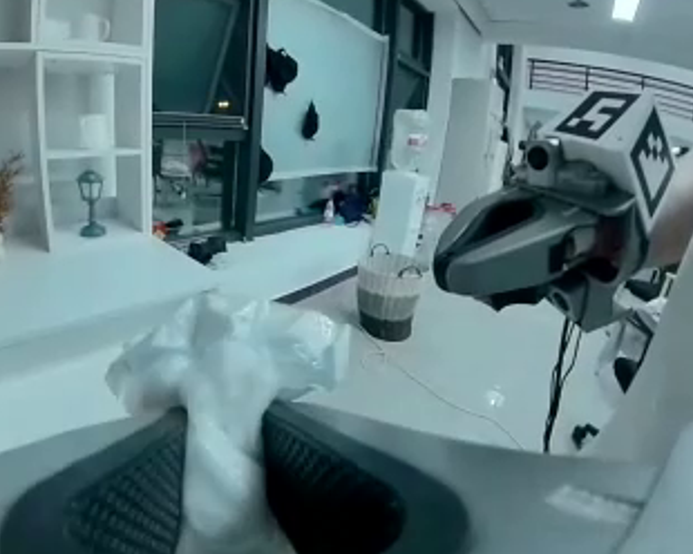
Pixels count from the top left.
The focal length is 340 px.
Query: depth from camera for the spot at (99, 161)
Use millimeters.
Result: Approx. 841 mm
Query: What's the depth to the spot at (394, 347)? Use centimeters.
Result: Approx. 202.3 cm
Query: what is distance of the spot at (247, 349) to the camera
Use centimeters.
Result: Approx. 11.5 cm
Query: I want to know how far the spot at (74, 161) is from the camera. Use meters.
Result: Approx. 0.774 m
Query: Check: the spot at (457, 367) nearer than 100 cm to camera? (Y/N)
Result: N
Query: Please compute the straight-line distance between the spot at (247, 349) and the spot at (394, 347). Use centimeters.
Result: Approx. 196.8 cm
